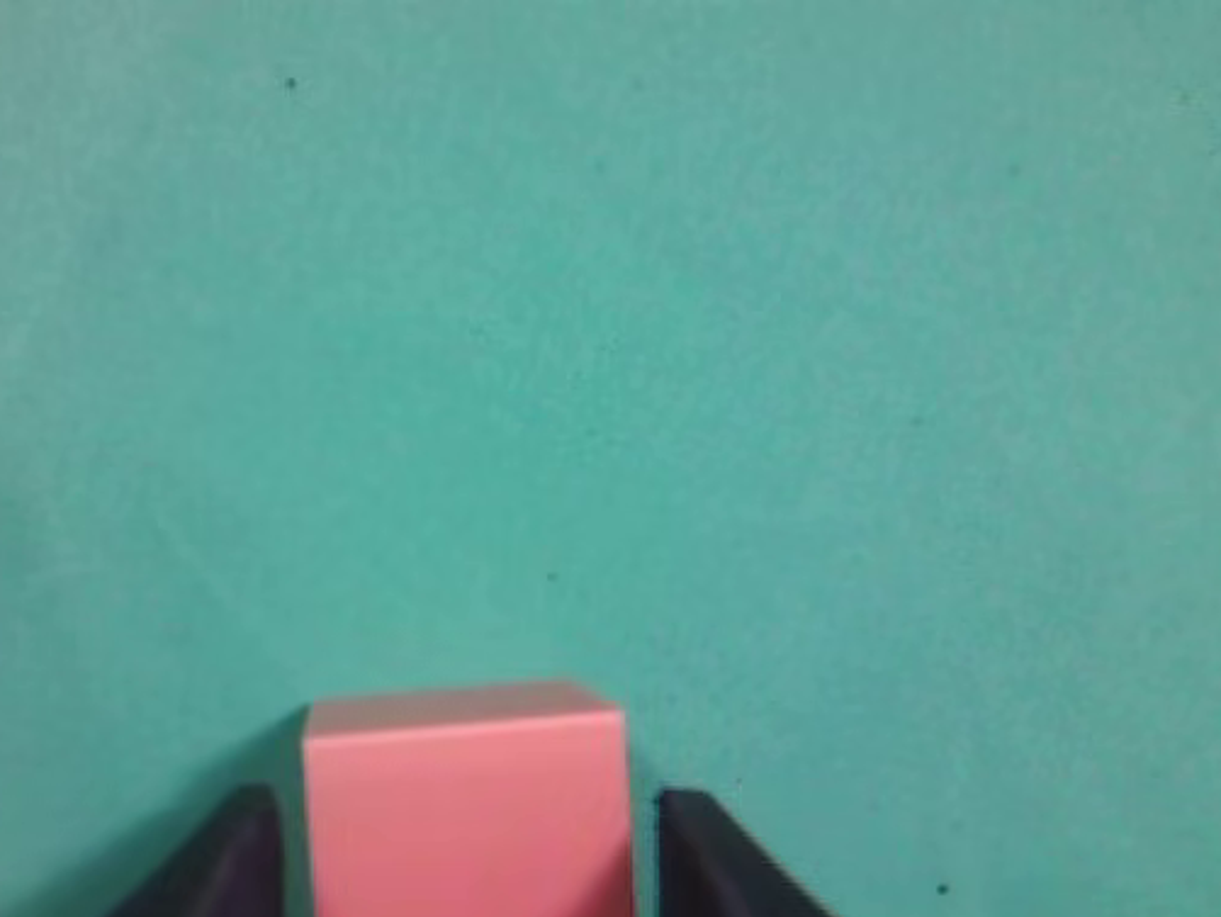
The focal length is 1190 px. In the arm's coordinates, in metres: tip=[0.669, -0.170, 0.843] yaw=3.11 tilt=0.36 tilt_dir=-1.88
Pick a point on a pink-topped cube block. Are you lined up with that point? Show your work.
Pink-topped cube block: pixel (470, 864)
Spot straight below the gripper: (463, 790)
Error right in the image ≈ 0.000 m
Error up in the image ≈ -0.005 m
Image right, in the arm's axes = (cos(yaw), sin(yaw)) = (cos(3.11), sin(3.11)) = (-1.000, 0.032)
Image up, in the arm's axes = (-sin(yaw), cos(yaw)) = (-0.032, -1.000)
Move = error right × image right + error up × image up = 0.000 × (-1.000, 0.032) + (-0.005) × (-0.032, -1.000) = (0.000, 0.005) m
Target = tip + move = (0.669, -0.170) + (0.000, 0.005) = (0.669, -0.165) m
Length of the move = √(0.000² + 0.005²) = 0.005 m
Lined up (within 0.02 m)? 0.005 < 0.02, so yes
